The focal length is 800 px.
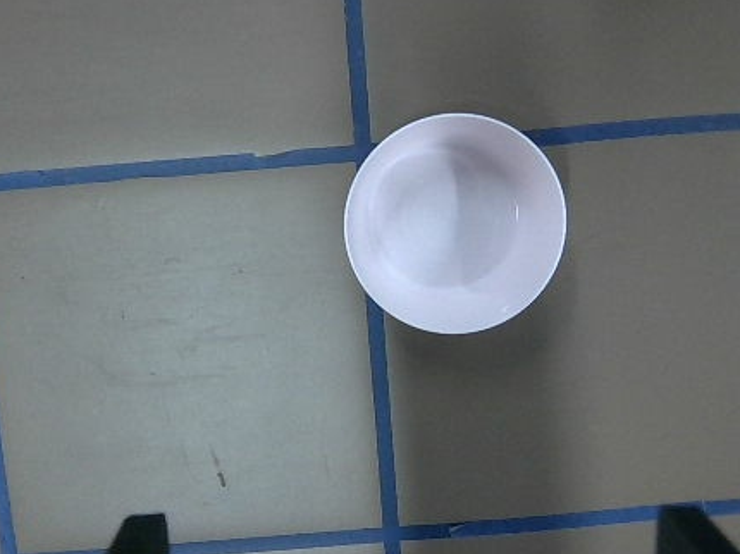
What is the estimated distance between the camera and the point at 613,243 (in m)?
0.48

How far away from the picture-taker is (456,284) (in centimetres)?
47.9

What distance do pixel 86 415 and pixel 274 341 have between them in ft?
0.41

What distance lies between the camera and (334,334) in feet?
1.59

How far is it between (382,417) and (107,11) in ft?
0.95

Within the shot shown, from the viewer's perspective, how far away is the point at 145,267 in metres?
0.47

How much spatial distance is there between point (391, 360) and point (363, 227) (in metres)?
0.09

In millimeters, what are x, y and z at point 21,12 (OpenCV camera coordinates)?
(-200, -151, 445)

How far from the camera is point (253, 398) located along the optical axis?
49.1 centimetres

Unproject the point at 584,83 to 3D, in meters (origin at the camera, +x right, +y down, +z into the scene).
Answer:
(0.124, -0.112, 0.462)

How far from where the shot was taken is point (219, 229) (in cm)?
47.1

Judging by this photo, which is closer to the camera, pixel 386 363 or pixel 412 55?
pixel 412 55

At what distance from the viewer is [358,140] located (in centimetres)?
46.4

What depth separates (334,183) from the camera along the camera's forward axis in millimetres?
468

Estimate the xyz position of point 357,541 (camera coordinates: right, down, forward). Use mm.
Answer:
(-8, 166, 509)

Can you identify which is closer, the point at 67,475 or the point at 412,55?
the point at 412,55

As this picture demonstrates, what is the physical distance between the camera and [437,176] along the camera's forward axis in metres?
0.47

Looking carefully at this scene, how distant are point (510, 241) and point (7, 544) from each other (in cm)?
36.5

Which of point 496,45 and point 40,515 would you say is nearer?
point 496,45

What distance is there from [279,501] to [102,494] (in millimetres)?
111

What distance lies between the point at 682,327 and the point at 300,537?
26.8 centimetres
